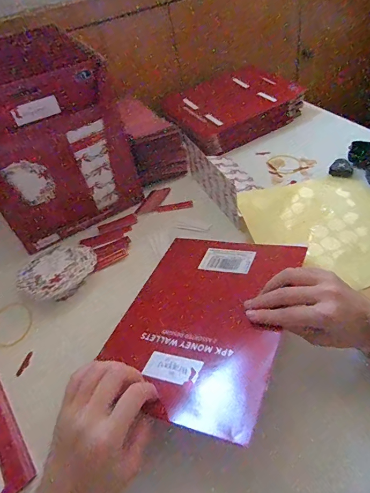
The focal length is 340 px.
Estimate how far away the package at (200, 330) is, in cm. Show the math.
Edges: (228, 242), (172, 424)
Real span ~ 21.7 cm
Apparent span = sqrt((228 - 172)**2 + (424 - 242)**2) = 190 px
Depth = focal length * real span / apparent span = 340 * 21.7 / 190 = 38.8 cm
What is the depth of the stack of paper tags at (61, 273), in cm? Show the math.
Edges: (19, 272), (93, 272)
Real span ~ 10.2 cm
Apparent span = 93 - 19 = 74 px
Depth = focal length * real span / apparent span = 340 * 10.2 / 74 = 46.9 cm
